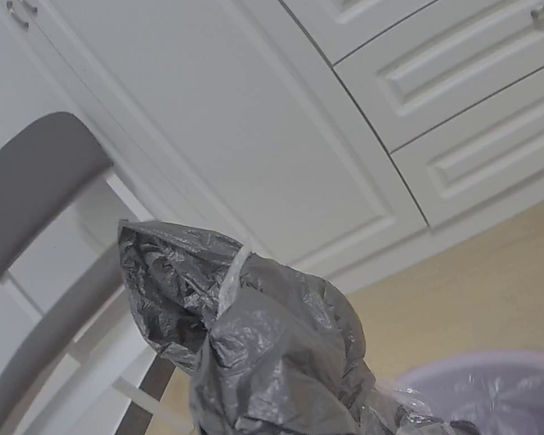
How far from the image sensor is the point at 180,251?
0.287 feet

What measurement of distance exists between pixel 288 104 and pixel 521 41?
0.416 meters

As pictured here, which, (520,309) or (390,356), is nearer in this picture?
(520,309)

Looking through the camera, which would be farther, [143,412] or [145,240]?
[143,412]

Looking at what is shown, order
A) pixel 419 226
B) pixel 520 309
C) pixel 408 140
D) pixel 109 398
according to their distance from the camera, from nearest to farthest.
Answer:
pixel 520 309 → pixel 408 140 → pixel 419 226 → pixel 109 398

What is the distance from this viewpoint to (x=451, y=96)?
16.57 inches

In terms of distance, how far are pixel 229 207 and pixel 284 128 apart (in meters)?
0.210

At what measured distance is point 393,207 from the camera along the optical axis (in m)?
0.549

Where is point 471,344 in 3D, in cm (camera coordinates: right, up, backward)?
(31.4, -19.5, -37.0)

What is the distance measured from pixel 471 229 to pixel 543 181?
0.605 ft

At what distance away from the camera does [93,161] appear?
0.567 m

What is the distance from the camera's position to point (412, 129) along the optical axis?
467mm

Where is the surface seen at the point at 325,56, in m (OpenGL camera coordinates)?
(0.085, 0.268, -0.451)

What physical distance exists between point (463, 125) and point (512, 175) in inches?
5.85

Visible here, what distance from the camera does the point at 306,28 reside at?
0.433m

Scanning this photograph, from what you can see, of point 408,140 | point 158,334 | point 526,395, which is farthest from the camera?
point 408,140

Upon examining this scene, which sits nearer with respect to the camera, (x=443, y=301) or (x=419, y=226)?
(x=443, y=301)

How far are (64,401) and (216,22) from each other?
580 mm

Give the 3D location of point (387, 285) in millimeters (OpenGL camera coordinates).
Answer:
(265, -154, -623)

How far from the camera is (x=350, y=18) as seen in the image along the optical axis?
40.8cm

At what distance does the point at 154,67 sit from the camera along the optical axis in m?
0.514

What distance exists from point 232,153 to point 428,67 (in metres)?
0.382

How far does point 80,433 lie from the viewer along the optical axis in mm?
638
